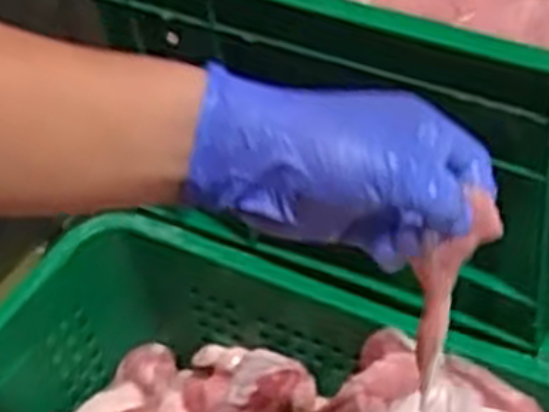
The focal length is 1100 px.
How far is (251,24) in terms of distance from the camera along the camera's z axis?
27.49 inches

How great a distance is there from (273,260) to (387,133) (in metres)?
0.373

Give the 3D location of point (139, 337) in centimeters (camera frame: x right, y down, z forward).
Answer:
(-11.7, 11.4, 99.5)

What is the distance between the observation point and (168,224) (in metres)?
0.890

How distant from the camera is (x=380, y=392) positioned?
2.622 ft

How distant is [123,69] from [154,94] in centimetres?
1.8

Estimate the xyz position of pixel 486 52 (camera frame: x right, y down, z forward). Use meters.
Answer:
(0.120, -0.087, 0.613)

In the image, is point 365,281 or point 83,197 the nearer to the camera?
point 83,197

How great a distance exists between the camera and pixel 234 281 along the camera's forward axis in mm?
877

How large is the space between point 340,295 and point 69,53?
0.385 m

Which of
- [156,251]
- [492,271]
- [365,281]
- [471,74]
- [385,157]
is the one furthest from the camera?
[156,251]

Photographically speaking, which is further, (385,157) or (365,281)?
(365,281)

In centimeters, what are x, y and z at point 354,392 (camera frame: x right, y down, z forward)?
(5.8, 13.6, 81.0)

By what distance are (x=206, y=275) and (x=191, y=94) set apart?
41.8 centimetres

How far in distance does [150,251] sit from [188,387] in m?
0.115

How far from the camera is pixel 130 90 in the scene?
0.493 m

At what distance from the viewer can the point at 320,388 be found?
88.1 centimetres

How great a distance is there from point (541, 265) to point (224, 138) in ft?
1.013

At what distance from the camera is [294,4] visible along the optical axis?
0.669 metres

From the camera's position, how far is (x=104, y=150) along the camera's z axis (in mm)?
499

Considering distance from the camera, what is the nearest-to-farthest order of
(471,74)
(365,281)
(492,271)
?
(471,74) < (492,271) < (365,281)

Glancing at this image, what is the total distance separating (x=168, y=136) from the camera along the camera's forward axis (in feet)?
1.611

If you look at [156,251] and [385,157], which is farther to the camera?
[156,251]
